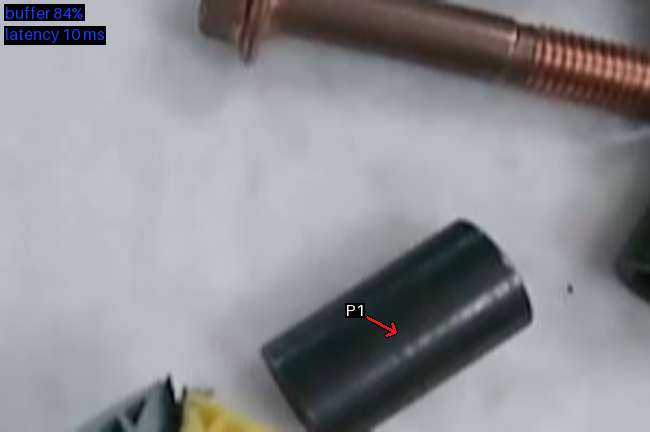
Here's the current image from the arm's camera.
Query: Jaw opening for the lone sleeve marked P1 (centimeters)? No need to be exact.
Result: 2 cm.
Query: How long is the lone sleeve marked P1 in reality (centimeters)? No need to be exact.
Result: 4 cm.
